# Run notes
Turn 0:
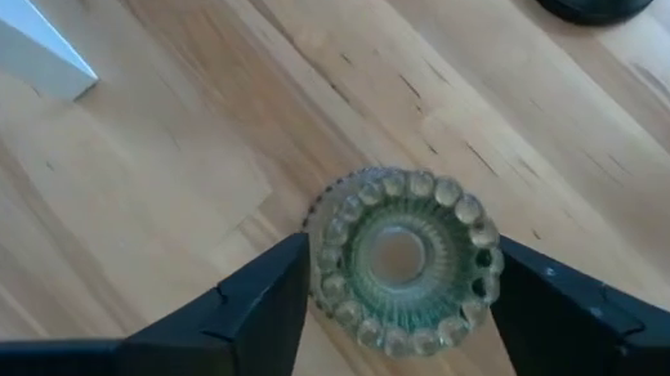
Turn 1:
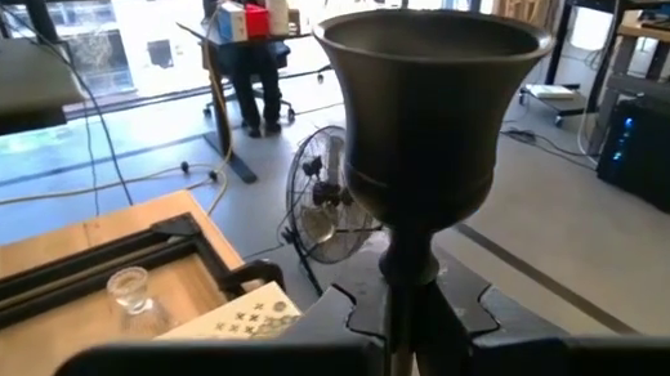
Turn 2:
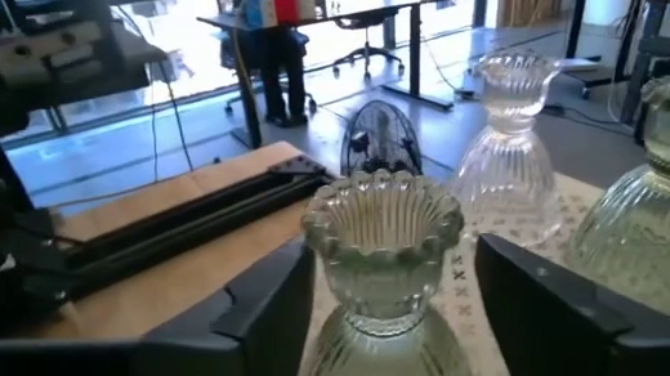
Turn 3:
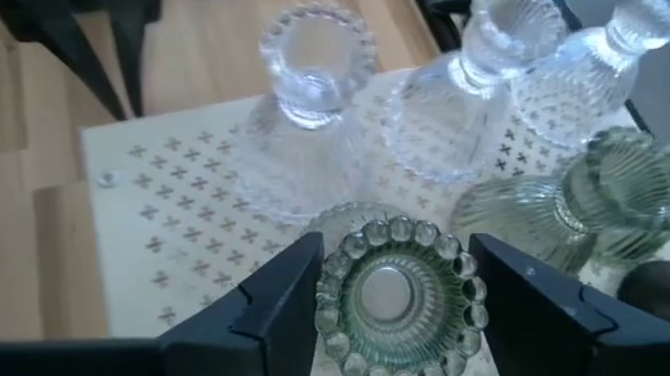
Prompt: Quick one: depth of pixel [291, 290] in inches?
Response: Estimated at 3in.

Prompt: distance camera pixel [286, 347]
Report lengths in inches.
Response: I'd say 3in.

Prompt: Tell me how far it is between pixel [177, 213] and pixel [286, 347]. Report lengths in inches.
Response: Approximately 6in.

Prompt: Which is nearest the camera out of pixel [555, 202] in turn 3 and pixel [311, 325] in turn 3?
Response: I'd say pixel [311, 325] in turn 3.

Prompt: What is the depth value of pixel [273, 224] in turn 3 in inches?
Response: Estimated at 8in.

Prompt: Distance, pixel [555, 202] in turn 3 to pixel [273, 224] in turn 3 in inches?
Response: They're about 5in apart.

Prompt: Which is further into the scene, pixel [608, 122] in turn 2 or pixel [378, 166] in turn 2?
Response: Pixel [608, 122] in turn 2, I'd say.

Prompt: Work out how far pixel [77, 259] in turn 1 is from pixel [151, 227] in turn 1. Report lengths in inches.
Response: It comes to 4in.

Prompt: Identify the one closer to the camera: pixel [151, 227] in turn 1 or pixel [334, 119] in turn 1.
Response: Pixel [151, 227] in turn 1, by the look of it.

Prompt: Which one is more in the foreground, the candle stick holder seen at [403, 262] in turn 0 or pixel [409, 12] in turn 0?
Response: The candle stick holder seen at [403, 262] in turn 0.

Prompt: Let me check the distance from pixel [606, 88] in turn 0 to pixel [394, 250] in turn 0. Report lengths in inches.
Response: About 6in.

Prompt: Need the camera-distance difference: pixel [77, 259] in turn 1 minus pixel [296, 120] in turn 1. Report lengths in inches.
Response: Close to -101in.

